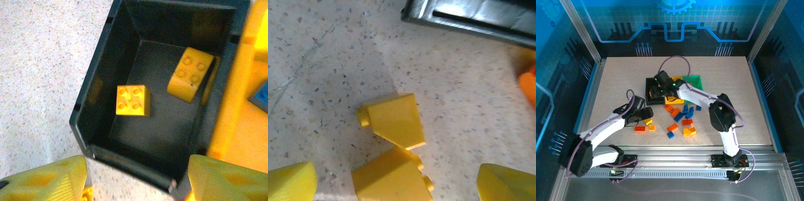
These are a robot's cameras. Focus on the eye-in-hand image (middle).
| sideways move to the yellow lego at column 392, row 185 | left: 0.2 cm |
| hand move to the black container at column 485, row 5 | right: 5.2 cm / up: 6.5 cm / forward: 6.8 cm |
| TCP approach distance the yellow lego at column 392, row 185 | 1.7 cm |
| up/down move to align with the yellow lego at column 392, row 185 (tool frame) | down: 2.8 cm |
